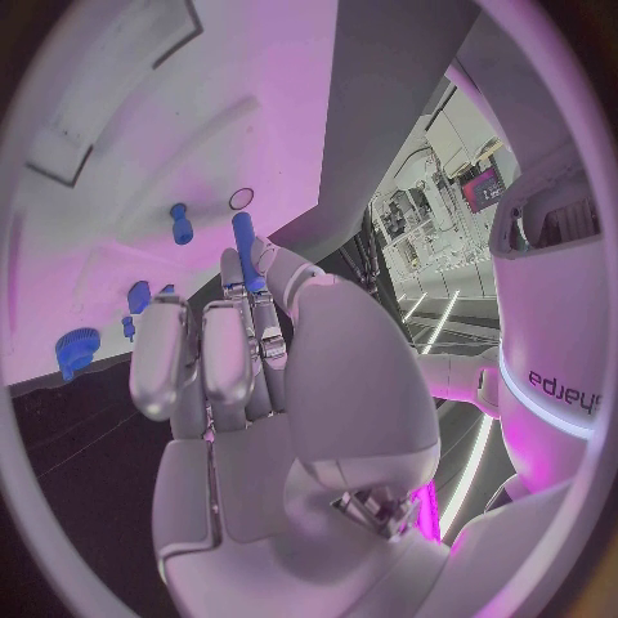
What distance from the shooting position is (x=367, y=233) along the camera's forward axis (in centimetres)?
58.1

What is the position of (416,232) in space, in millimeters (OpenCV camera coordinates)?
(2090, -1120, 2667)

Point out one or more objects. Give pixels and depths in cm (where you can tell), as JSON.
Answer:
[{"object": "long blue peg", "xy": [242, 249]}, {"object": "short peg", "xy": [180, 223], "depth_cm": 8.6}]

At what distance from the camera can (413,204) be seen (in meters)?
2.46

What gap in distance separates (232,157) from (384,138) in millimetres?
178

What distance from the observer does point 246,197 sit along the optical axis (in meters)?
0.13

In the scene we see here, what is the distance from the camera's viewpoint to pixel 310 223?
27.3 cm

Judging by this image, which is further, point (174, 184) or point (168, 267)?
point (168, 267)

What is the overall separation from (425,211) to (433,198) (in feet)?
2.23

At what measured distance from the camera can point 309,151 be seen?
0.12 meters

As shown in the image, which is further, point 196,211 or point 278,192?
point 278,192

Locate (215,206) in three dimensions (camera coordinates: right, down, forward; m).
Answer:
(-0.066, -0.062, 0.113)

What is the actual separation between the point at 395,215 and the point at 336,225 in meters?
3.19

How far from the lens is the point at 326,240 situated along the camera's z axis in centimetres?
42.6

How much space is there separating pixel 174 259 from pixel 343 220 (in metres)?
0.33

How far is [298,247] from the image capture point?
34.8 cm

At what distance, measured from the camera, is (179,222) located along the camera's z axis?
86 millimetres
